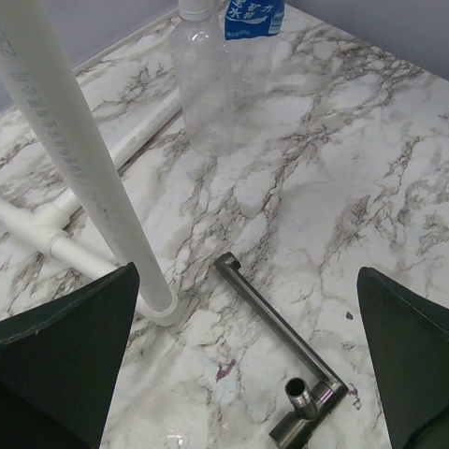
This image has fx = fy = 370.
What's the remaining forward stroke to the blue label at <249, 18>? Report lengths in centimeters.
About 40.1 cm.
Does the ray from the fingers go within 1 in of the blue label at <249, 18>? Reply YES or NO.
NO.
